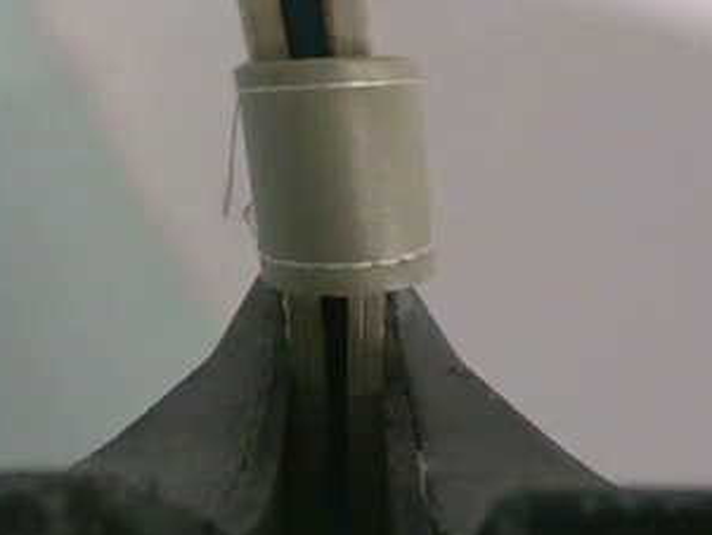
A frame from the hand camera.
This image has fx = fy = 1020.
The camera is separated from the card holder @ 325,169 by 96 mm.
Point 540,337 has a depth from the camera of 788 mm.
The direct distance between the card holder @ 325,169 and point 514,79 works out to 633 mm.
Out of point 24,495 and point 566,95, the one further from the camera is point 566,95.
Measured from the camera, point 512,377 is 808 mm away.
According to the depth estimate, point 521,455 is 85 mm from the camera.
